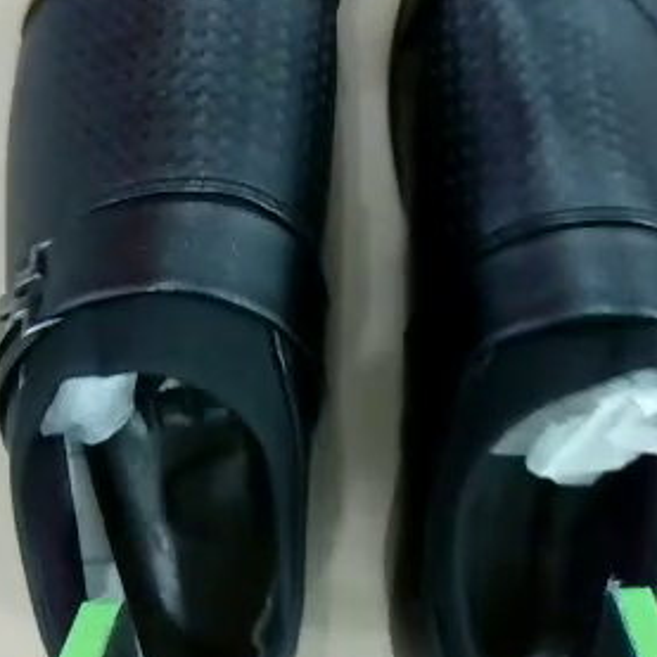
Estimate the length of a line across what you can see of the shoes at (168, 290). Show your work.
True size ≈ 7.1 cm
Edges: (6, 284), (326, 297)
Size in the image = √((326 - 6)² + (297 - 284)²) = 320 px
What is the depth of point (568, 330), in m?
0.175
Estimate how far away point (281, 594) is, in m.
0.188
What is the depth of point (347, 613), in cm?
28.1
